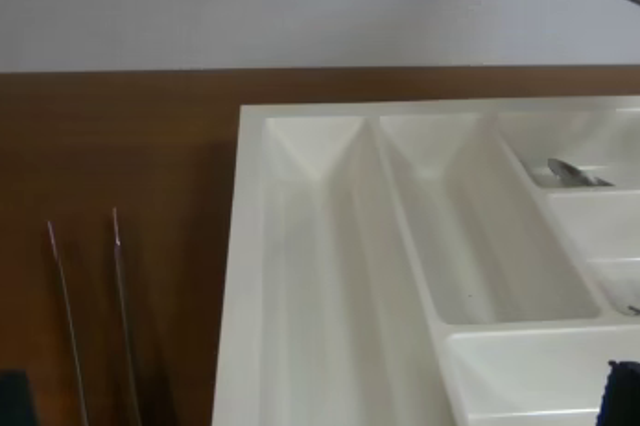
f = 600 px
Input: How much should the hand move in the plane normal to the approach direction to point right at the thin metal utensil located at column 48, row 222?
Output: left: 18.3cm / down: 12.5cm
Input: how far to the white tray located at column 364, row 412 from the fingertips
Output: 20.0cm
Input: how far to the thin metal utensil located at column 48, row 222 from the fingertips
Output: 35.3cm
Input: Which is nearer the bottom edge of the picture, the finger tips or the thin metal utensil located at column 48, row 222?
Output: the finger tips
